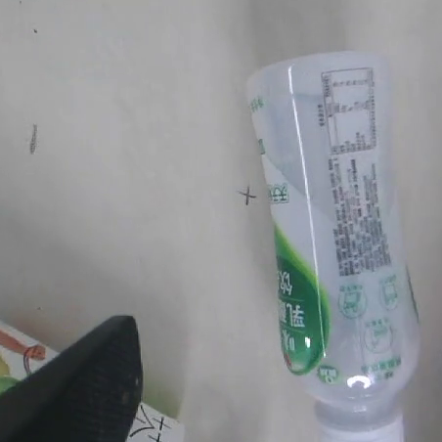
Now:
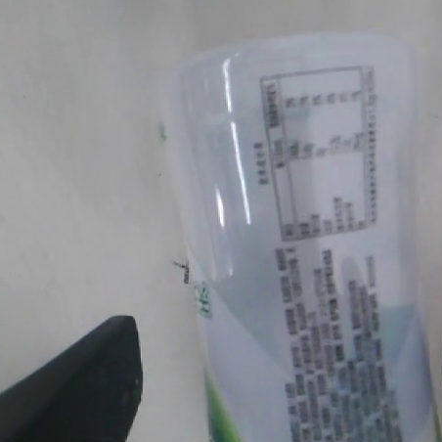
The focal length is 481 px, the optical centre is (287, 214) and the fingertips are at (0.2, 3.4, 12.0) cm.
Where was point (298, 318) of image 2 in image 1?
[339, 194]
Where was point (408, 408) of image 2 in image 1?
[394, 246]
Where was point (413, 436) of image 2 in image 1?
[395, 259]
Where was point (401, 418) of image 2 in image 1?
[390, 249]
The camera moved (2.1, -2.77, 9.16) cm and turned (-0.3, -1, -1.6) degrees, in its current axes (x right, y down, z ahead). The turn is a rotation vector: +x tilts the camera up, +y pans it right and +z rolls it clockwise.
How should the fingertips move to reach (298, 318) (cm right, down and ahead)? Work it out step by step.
In image 1: (339, 194)
Lens distortion: small
Corrected for the turn = (339, 194) rotated by (0.3, 1, 1.6) degrees = (348, 193)
Disparity in y = 193 − 318 = -125 px
Pixels from centre = 193 − 214 = -21 px
Depth = (focal length × move down − pixels from centre × move ahead) ÷ disparity = (481 × (-2.77) − (-21) × 9.16) ÷ (-125) = (-1332.37 − (-192.36)) ÷ (-125) = -1140.01 ÷ (-125) = 9.1 cm
Right of the camera = (x − centre x) × depth ÷ focal length = (298 − 287) × 9.1 ÷ 481 = 0.2 cm
Down from the camera = (y − centre y) × depth ÷ focal length = (318 − 214) × 9.1 ÷ 481 = 2.0 cm
From the fingertips = (right, down, depth) − fingertips = (0.2, 2.0, 9.1) − (0.2, 3.4, 12.0) = (0.0, -1.4, -2.9) cm
Between the fingers? no
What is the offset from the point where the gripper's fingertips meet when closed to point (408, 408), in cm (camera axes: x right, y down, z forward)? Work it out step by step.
In image 1: (394, 246)
Lens distortion: small
Corrected for the turn = (394, 246) rotated by (0.3, 1, 1.6) degrees = (402, 247)
Disparity in y = 247 − 408 = -161 px
Pixels from centre = 247 − 214 = 33 px
Depth = (focal length × move down − pixels from centre × move ahead) ÷ disparity = (481 × (-2.77) − 33 × 9.16) ÷ (-161) = (-1332.37 − 302.28) ÷ (-161) = -1634.65 ÷ (-161) = 10.2 cm
Right of the camera = (x − centre x) × depth ÷ focal length = (408 − 287) × 10.2 ÷ 481 = 2.6 cm
Down from the camera = (y − centre y) × depth ÷ focal length = (408 − 214) × 10.2 ÷ 481 = 4.1 cm
From the fingertips = (right, down, depth) − fingertips = (2.6, 4.1, 10.2) − (0.2, 3.4, 12.0) = (2.4, 0.7, -1.8) cm
Between the fingers? maybe
